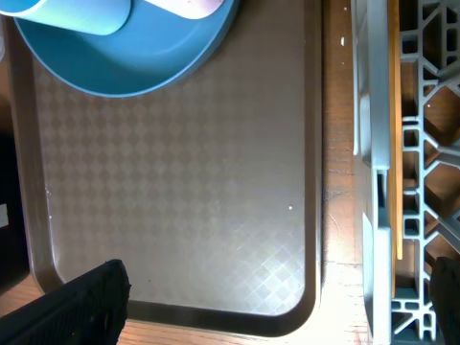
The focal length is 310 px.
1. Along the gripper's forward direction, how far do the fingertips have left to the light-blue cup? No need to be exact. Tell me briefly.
0.20 m in the pointing direction.
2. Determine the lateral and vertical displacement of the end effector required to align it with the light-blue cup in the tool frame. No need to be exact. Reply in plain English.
Needs 0.14 m left and 0.08 m up to point at the light-blue cup.
